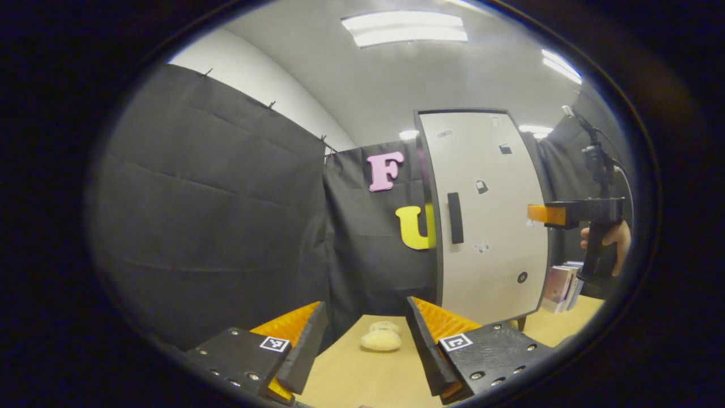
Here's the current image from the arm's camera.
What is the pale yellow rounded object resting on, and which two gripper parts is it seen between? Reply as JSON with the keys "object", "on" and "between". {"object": "pale yellow rounded object", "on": "light wooden table", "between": ["left gripper finger", "right gripper finger"]}
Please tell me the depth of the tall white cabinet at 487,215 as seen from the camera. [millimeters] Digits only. 417
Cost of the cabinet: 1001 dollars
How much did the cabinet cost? The cabinet cost 1001 dollars.
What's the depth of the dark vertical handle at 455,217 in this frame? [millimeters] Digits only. 435
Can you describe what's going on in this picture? A gripper with black and orange fingers points toward a pale yellow object on a light wooden table, with a white cabinet standing behind it. Black curtains surround the space, with a pink letter F and a yellow letter U in the background. On the right, a hand holds another black and orange device near some books.
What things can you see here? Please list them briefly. I can see a white cabinet, black curtains, a pink letter F, a yellow letter U, a pale yellow object, a wooden table, some books, a hand and black and orange grippers.
